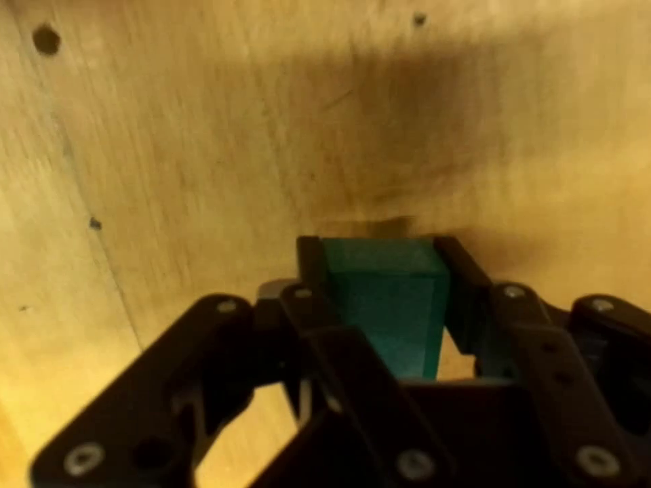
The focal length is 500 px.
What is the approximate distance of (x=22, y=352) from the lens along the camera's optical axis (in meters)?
0.248

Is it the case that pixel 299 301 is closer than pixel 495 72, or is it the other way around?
pixel 299 301

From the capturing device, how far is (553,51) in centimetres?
21.2

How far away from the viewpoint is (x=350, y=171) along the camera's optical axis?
224 millimetres

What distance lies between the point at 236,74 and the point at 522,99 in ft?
0.398

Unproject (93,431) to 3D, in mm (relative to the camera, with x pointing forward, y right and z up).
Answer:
(80, -39, -31)

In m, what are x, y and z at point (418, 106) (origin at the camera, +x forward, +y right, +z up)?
(0.216, 0.039, 0.059)

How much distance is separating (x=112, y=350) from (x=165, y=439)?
18.9 cm

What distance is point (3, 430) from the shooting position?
10.36 inches

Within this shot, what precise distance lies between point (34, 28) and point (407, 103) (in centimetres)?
15.9

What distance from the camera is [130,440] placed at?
3.10 inches

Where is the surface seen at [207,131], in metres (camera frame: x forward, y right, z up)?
(0.215, -0.052, 0.049)

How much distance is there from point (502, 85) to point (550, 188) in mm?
51

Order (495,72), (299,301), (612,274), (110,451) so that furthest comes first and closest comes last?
(612,274), (495,72), (299,301), (110,451)

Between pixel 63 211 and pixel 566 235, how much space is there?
0.233m

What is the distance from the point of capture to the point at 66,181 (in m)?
0.220

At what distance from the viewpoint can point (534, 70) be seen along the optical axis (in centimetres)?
21.3

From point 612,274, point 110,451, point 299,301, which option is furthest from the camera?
point 612,274

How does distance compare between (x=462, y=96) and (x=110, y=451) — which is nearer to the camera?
(x=110, y=451)

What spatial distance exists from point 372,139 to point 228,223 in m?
0.076

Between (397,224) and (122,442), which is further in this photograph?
(397,224)

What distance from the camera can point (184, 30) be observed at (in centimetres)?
20.2

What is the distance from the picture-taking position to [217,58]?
0.676 feet
